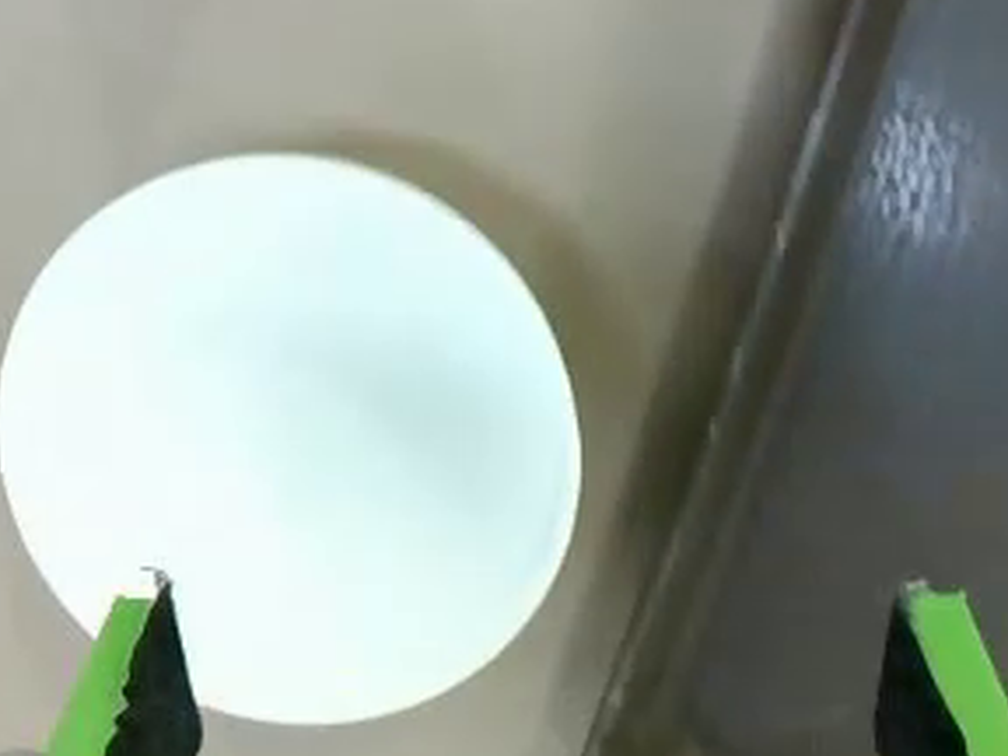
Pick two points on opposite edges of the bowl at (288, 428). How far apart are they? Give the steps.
Real span ≈ 11.3 cm
Edge pixels: (42, 269), (542, 597)
Span in pixels = sqrt((542 - 42)^2 + (597 - 269)^2) = 598 px
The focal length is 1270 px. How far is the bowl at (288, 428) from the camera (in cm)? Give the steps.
Distance from the camera = focal length * real span / span in pixels = 1270 * 11.3 / 598 = 24.0 cm
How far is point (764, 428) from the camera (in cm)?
27.7
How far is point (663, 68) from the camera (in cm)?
26.4
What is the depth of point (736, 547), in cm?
28.5
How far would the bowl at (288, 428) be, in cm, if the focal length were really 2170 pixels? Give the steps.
Distance from the camera = focal length * real span / span in pixels = 2170 * 11.3 / 598 = 41.0 cm
